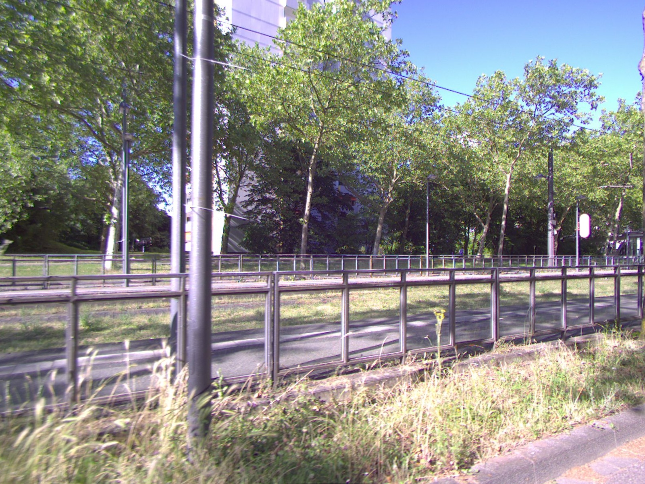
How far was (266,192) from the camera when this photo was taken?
5015 centimetres

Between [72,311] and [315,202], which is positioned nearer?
[72,311]

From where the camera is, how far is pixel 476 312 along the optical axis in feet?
22.1

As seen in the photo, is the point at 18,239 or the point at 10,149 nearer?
the point at 10,149

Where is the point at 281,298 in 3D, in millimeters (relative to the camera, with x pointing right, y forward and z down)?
(-1141, 11150, 1529)

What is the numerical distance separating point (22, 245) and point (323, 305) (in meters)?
31.7

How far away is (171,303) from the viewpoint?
10.1 metres

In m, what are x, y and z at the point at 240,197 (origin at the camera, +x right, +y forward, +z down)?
(-9.88, 48.14, -5.11)

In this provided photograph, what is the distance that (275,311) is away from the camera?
28.6 ft

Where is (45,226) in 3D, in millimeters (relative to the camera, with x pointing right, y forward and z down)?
(-22268, 32726, -1233)

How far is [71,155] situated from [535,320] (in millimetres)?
29010

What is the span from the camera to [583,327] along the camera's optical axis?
5.74 metres

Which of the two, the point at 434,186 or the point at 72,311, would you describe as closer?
the point at 72,311

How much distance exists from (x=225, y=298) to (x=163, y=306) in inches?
73.2

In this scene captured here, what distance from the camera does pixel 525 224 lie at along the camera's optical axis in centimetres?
5713

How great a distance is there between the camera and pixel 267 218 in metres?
41.5

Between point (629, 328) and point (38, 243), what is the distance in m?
37.6

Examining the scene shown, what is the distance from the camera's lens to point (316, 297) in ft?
34.0

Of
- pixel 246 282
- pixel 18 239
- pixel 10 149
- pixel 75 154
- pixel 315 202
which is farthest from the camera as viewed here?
pixel 315 202

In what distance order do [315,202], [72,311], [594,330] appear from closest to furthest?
1. [594,330]
2. [72,311]
3. [315,202]

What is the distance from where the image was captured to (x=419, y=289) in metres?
12.9

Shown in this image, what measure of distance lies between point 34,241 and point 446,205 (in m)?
38.2

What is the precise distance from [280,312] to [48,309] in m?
5.25
